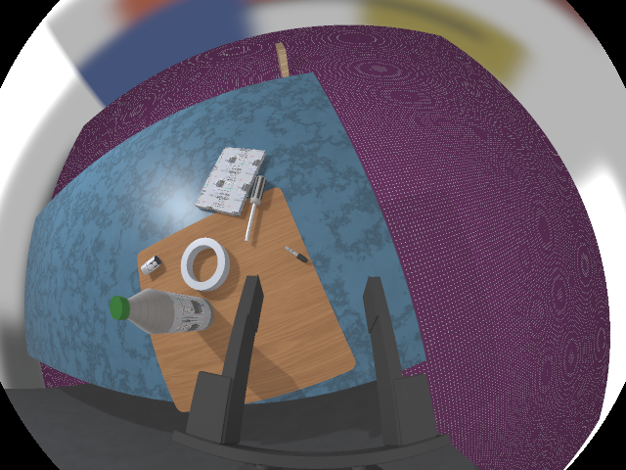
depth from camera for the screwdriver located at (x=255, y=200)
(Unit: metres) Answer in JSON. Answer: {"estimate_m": 0.427}
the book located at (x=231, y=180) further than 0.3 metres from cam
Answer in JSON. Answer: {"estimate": true}
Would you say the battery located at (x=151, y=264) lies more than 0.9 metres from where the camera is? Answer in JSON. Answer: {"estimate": false}
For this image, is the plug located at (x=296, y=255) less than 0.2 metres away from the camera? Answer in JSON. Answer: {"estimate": false}
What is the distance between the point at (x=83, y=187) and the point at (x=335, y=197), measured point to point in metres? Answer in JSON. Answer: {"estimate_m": 1.077}
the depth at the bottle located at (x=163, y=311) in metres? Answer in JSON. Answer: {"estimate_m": 0.230}
